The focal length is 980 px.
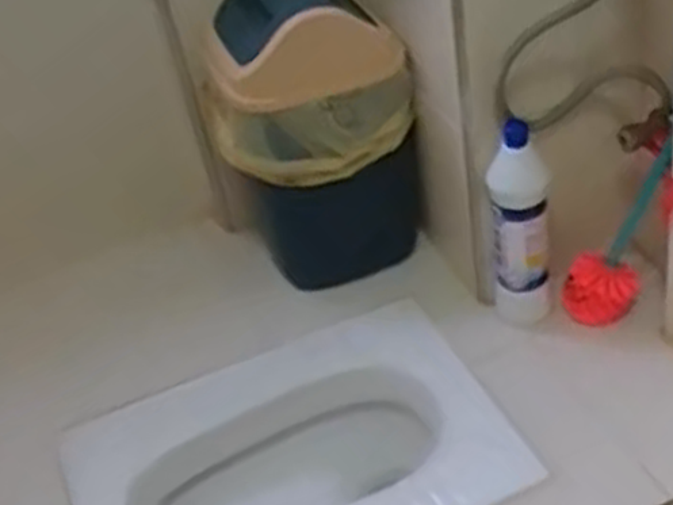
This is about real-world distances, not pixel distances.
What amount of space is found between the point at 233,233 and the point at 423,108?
16.53 inches

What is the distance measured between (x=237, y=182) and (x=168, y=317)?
0.319 m

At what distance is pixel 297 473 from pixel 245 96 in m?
0.466

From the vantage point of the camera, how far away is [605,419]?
108.3cm

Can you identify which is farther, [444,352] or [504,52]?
[444,352]

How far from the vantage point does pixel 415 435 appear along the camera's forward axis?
1.281m

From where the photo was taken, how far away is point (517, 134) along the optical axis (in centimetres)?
109.8

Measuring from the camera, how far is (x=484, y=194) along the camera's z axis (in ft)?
3.790

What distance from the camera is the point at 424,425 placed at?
128.4 centimetres

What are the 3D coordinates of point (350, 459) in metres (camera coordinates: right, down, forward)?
(0.018, 0.270, 1.270)

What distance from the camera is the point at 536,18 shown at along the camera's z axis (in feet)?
3.389

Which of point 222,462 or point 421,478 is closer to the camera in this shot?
point 421,478

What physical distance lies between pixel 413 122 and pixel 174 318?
0.552 metres

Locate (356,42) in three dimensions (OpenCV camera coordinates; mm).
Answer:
(26, -240, 1168)

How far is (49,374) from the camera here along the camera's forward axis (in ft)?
5.016

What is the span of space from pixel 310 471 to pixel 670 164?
0.585 m

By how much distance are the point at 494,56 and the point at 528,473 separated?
456mm

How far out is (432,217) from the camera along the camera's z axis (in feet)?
4.228

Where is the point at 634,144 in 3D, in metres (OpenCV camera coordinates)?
(0.357, -0.130, 1.160)

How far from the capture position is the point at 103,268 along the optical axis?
5.065 feet
